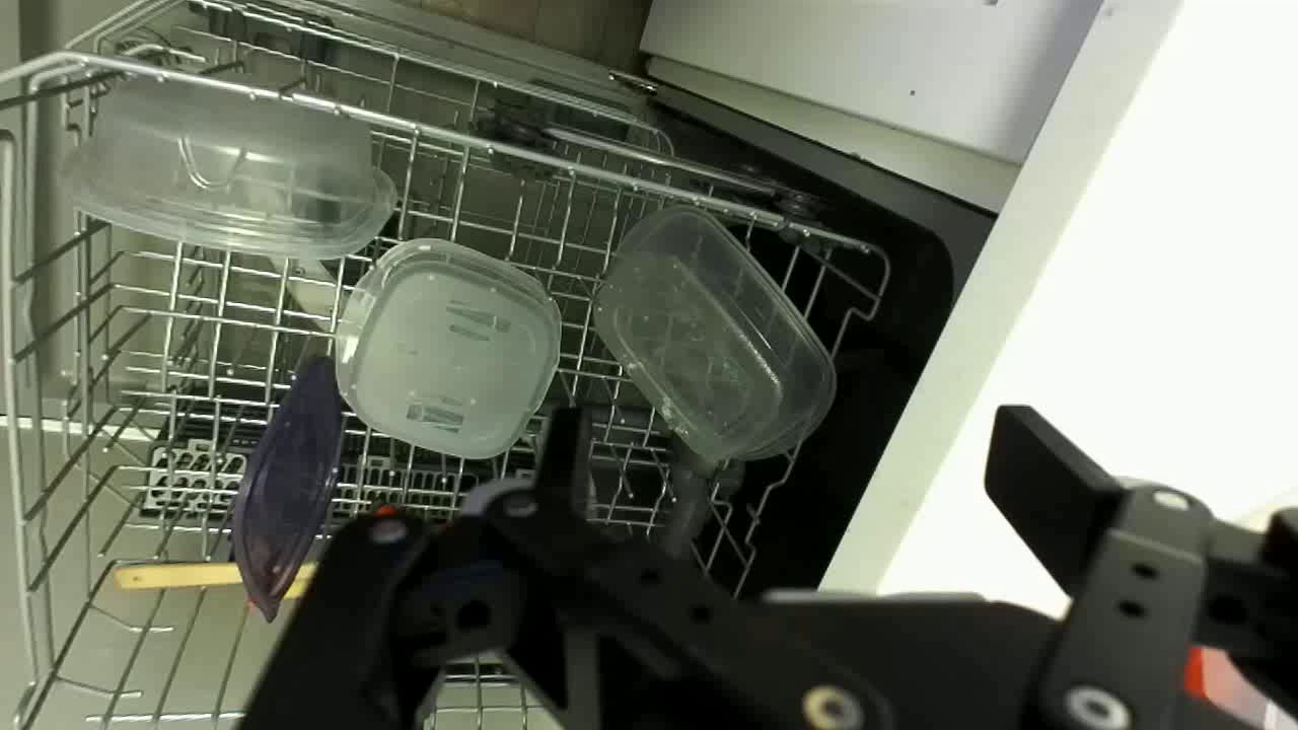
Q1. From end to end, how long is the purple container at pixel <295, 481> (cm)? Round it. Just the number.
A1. 17

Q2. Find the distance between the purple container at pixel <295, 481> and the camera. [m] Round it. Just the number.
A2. 0.52

